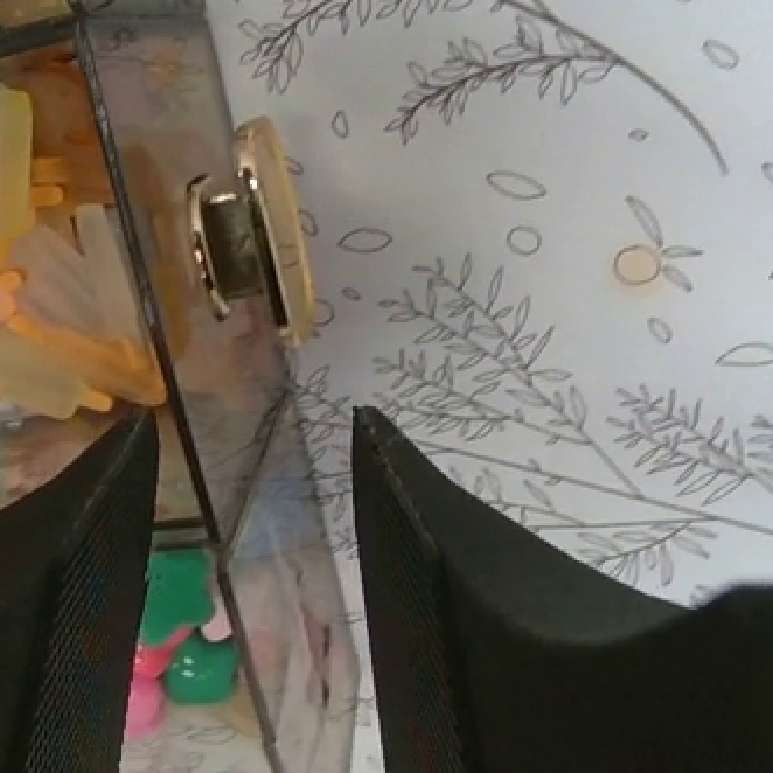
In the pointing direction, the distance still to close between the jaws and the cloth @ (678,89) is 2.4 in.
